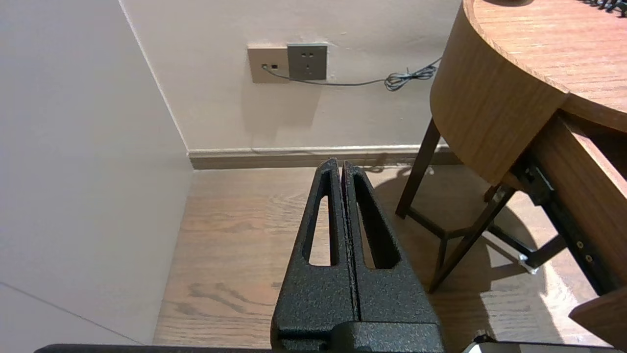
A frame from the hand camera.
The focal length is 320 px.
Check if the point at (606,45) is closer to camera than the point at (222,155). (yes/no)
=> yes
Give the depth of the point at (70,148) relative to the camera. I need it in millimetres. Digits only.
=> 426
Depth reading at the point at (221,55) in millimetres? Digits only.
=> 647
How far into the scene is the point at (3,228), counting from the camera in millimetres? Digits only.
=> 328
